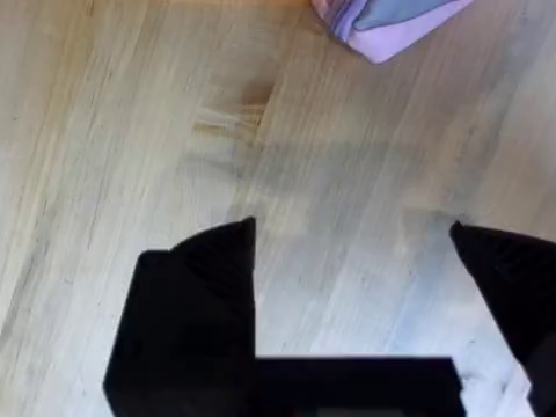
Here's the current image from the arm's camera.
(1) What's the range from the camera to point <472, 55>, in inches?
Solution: 11.6 inches
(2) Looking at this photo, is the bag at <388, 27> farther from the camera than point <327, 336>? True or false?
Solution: false
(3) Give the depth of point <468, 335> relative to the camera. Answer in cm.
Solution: 30.3 centimeters
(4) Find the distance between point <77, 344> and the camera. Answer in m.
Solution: 0.318 meters
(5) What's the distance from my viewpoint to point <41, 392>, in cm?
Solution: 32.1 centimeters
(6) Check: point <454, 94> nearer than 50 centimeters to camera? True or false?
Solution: true
